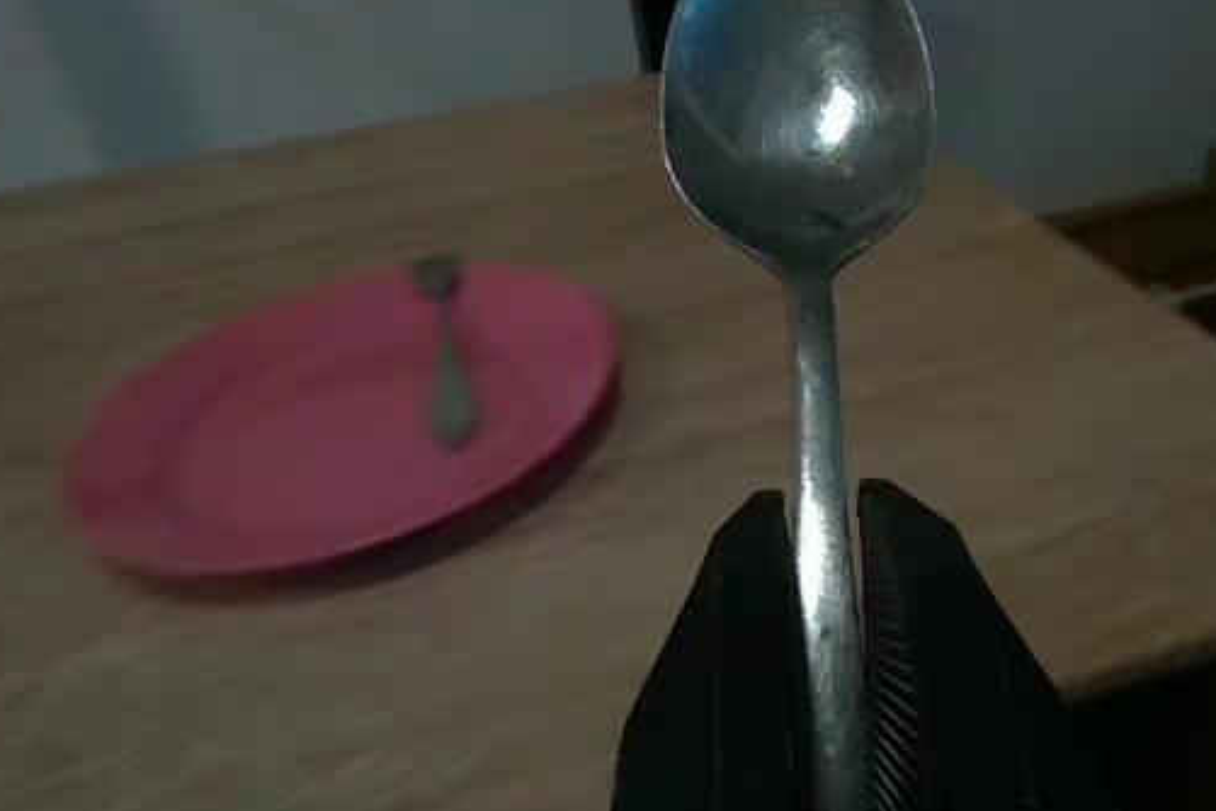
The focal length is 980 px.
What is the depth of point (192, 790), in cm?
22.7
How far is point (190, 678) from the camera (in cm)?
26.0
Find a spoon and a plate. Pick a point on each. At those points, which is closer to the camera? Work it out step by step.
Spoon: pixel (797, 95), depth ≈ 12.5 cm
Plate: pixel (270, 447), depth ≈ 35.3 cm
Comparison: 12.5 < 35.3
Answer: spoon
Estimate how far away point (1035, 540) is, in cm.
26.8
